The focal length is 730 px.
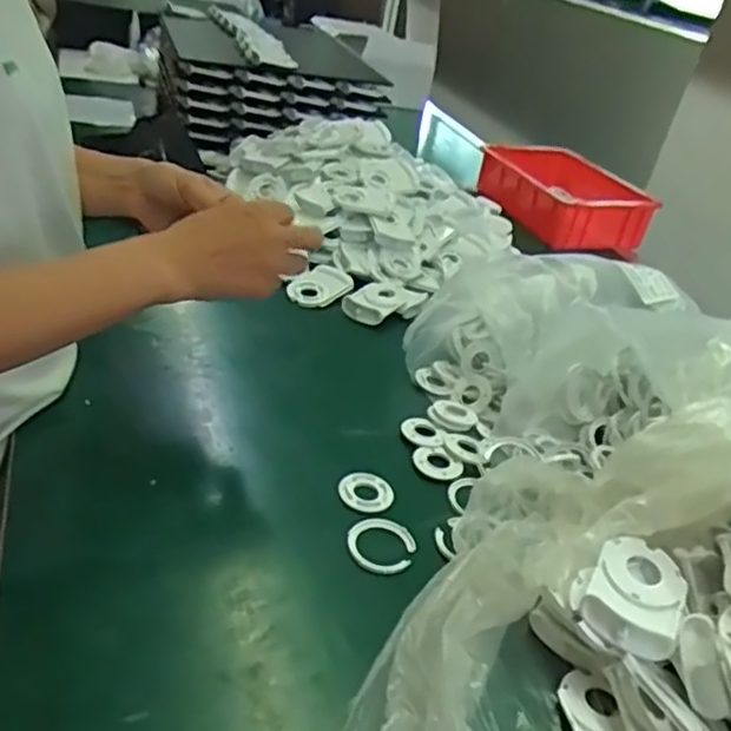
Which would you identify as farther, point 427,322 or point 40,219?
point 427,322

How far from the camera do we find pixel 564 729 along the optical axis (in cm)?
45.3

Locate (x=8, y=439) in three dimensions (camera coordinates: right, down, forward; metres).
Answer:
(-0.283, 0.058, 0.576)

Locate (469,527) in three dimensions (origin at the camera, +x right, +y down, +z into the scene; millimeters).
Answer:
(81, 127, 567)

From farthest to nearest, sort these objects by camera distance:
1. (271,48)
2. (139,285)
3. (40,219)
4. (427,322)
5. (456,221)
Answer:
(271,48) > (456,221) > (427,322) > (40,219) > (139,285)

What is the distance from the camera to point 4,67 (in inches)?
18.25

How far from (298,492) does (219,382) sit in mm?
179

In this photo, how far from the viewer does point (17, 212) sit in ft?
1.750

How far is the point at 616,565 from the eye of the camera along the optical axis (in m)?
0.494

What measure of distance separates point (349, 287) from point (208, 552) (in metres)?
0.476

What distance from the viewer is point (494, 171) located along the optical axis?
1.406 meters

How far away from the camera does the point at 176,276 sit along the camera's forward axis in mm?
522

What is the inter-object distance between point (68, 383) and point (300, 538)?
25.3 cm

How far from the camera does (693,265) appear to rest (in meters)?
1.981

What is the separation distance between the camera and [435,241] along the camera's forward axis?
1049 mm

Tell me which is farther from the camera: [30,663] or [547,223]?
[547,223]

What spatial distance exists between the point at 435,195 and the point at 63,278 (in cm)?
77.6

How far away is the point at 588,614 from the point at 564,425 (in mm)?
262

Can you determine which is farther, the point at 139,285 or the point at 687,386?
the point at 687,386

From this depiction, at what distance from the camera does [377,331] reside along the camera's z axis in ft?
2.861

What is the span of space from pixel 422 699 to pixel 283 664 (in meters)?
0.089

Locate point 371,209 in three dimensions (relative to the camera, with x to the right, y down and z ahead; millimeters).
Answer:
(9, -216, 1006)

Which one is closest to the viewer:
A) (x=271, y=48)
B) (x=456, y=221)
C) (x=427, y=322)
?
(x=427, y=322)
